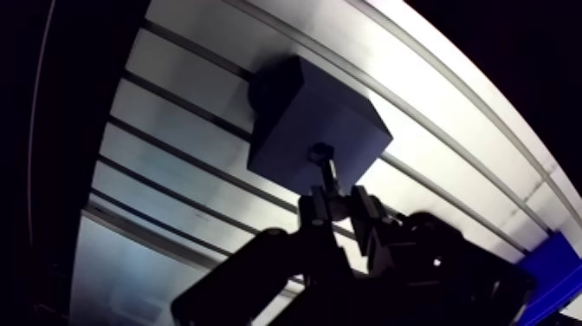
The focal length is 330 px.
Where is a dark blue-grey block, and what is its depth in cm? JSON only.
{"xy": [294, 117], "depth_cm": 21.1}
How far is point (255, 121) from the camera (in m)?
0.277
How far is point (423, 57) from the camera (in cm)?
26.0
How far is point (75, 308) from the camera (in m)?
0.459
